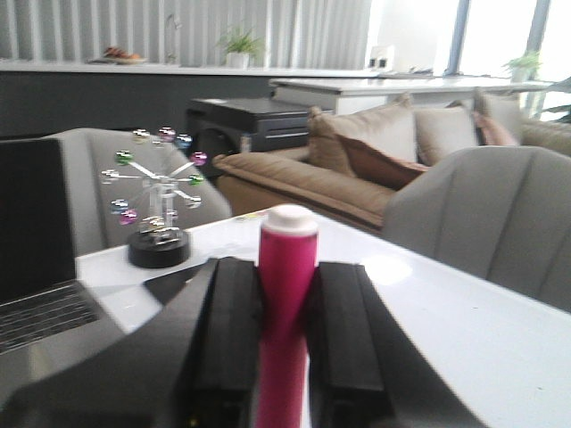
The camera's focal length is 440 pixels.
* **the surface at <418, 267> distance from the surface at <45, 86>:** 2.859 metres.
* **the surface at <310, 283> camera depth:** 0.108 metres.
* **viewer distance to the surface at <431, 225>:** 1.017 metres.
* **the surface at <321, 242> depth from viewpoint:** 0.834 metres.
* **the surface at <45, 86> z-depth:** 2.841 metres.
